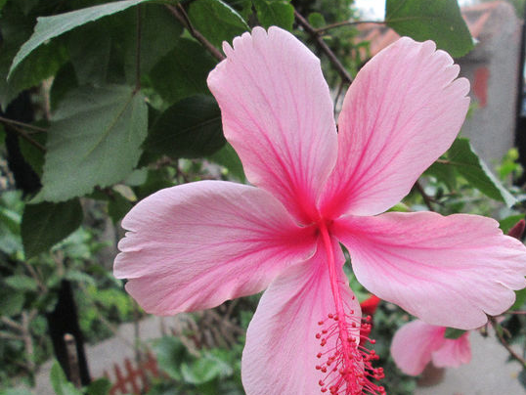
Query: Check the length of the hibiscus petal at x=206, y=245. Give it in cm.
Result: 6.7
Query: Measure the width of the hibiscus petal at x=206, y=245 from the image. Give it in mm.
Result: 41
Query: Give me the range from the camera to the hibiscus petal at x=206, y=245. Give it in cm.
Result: 26.0
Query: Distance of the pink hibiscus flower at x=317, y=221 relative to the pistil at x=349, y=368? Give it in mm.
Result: 55
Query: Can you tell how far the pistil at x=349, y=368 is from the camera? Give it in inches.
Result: 10.5
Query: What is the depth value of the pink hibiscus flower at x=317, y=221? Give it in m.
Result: 0.282
